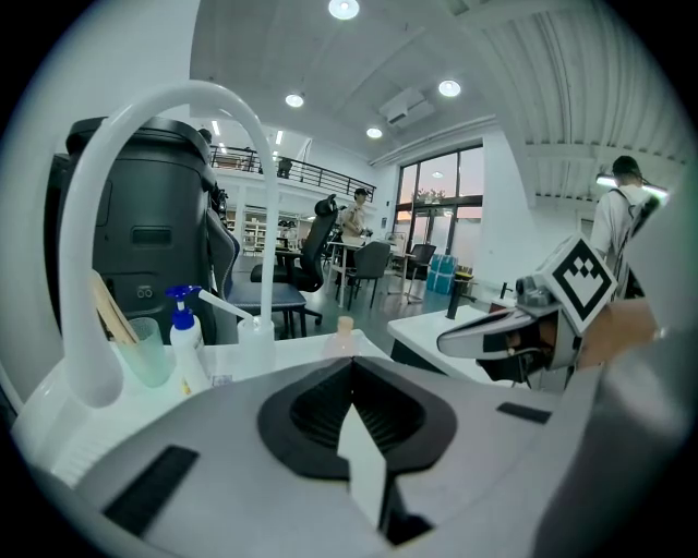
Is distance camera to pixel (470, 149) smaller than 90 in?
No
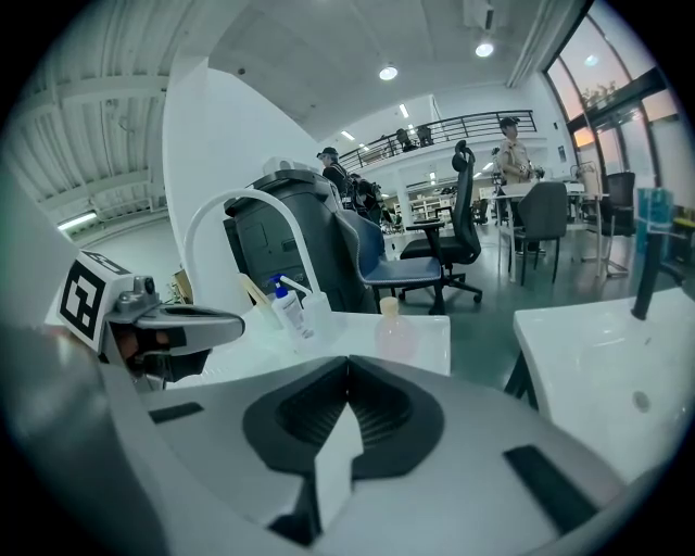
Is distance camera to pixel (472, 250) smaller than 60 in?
Yes
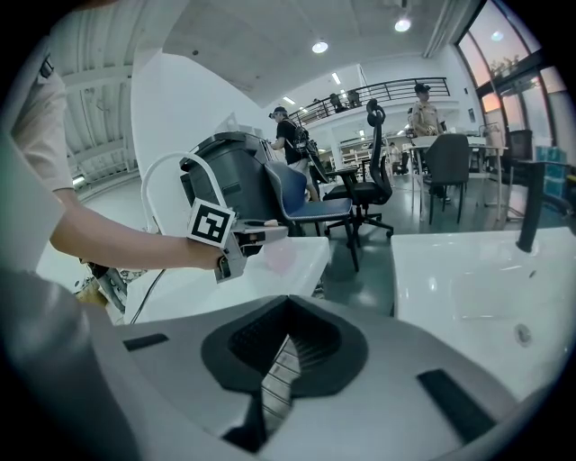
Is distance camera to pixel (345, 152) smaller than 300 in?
Yes
